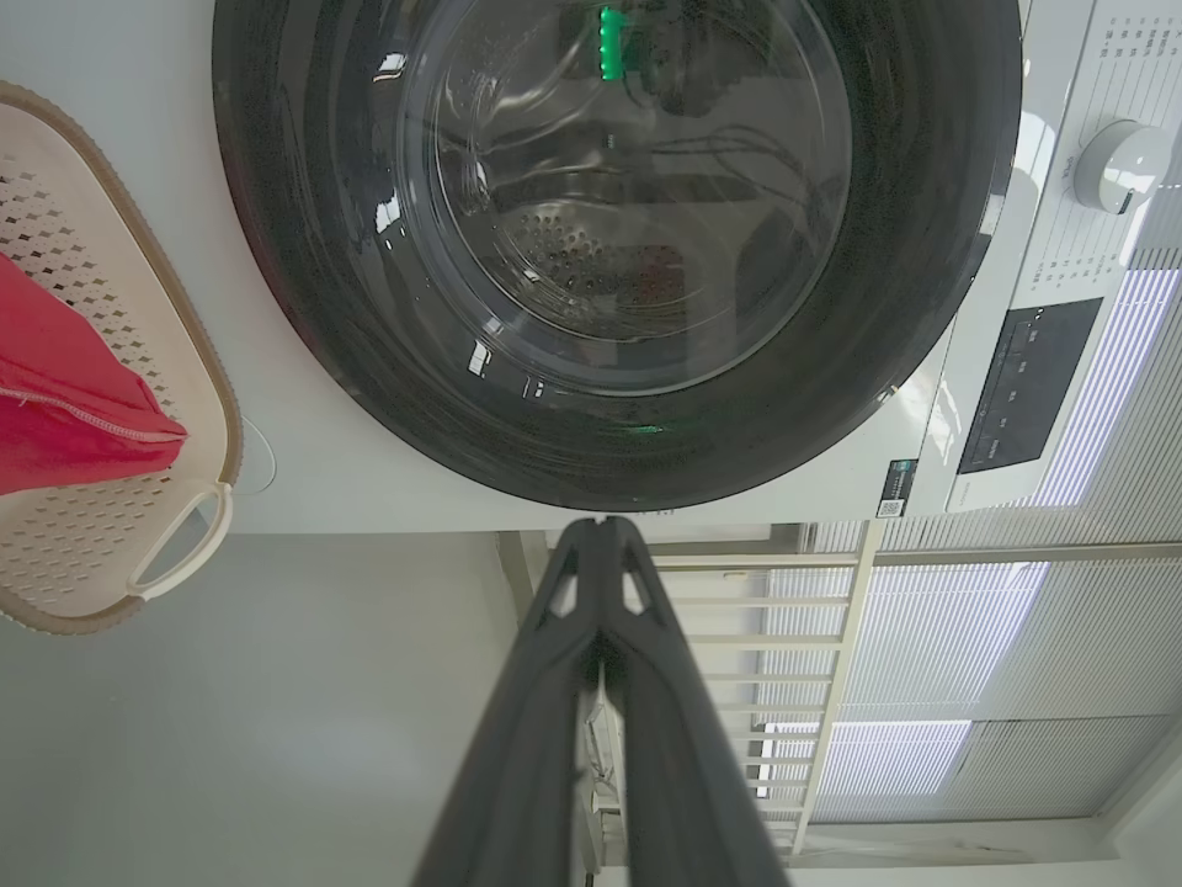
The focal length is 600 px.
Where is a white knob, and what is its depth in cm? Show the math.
Position in the image: (1124, 162)
Endpoints: (1084, 148), (1156, 184)
Apparent size = sqrt((1156 - 1084)^2 + (184 - 148)^2) = 80 px
Real size: about 5.3 cm
Depth = focal length * real size / apparent size = 600 * 5.3 / 80 = 39.8 cm
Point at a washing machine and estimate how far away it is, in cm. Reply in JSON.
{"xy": [615, 256], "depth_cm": 47.3}
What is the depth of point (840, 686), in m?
2.178
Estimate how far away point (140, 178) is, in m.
0.409
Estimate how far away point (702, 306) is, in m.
0.477
